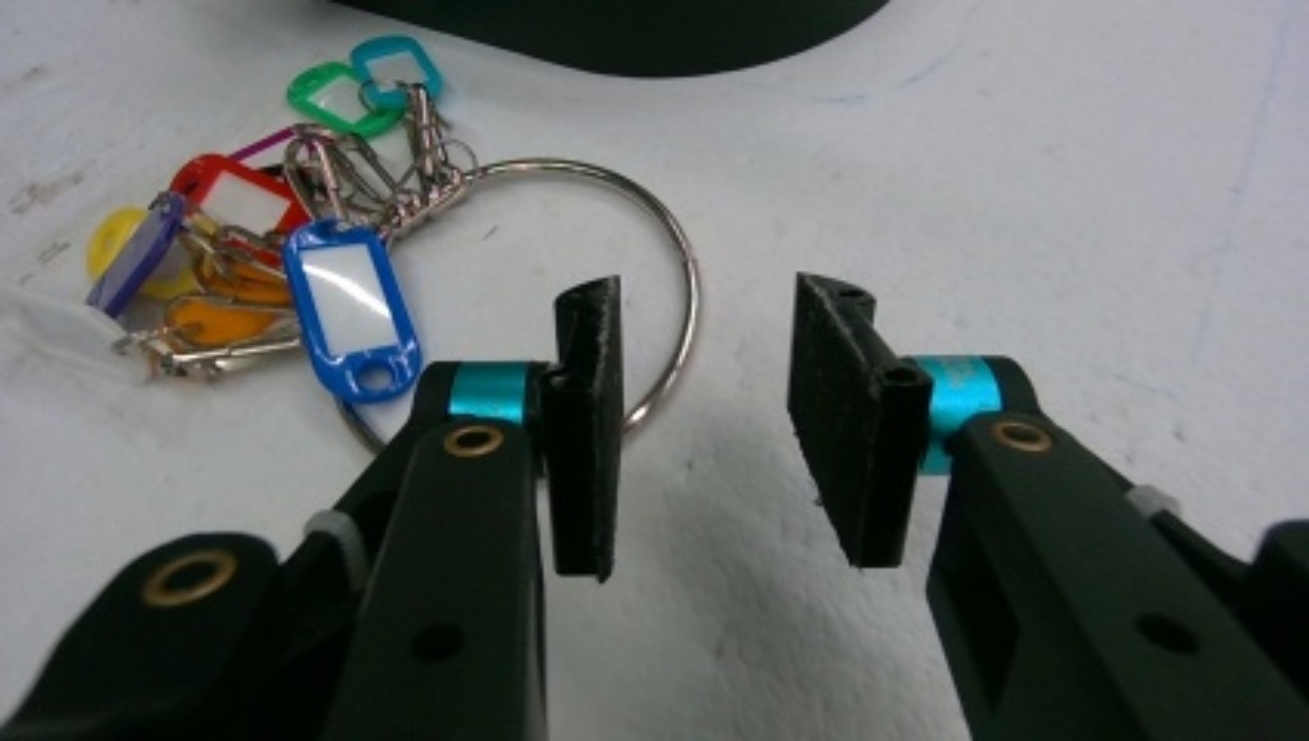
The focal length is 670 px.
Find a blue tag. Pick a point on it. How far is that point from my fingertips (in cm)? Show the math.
Where the fingertips would meet: pixel (706, 408), depth ≈ 11.2 cm
Blue tag: pixel (356, 328), depth ≈ 14.2 cm
Forward = object depth − fingertip depth = 14.2 − 11.2 = 3.0 cm
Right of the fingertips ≈ -7.2 cm
Down from the fingertips ≈ -1.5 cm
Straight-line distance = √(forward² + right² + down²) = √(3.0² + (-7.2)² + (-1.5)²) = 7.9 cm
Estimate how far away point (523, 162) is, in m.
0.174
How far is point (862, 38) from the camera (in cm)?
19.0
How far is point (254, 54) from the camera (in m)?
0.227
